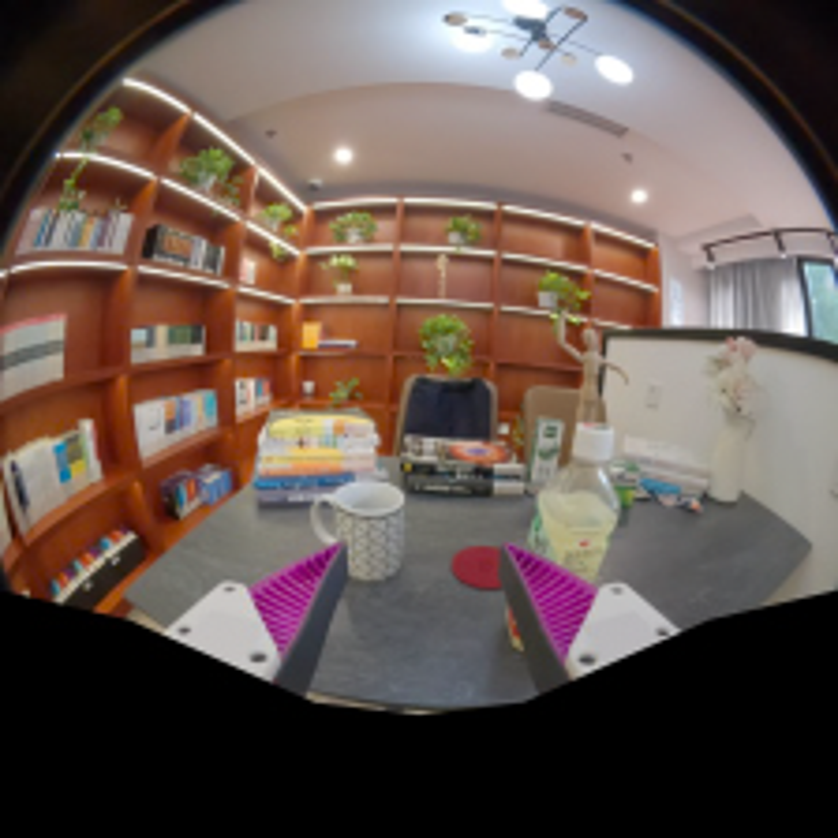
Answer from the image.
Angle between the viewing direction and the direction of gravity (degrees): 77
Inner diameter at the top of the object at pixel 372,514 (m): 0.07
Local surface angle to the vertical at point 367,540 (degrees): 1
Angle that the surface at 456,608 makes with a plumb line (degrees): 90
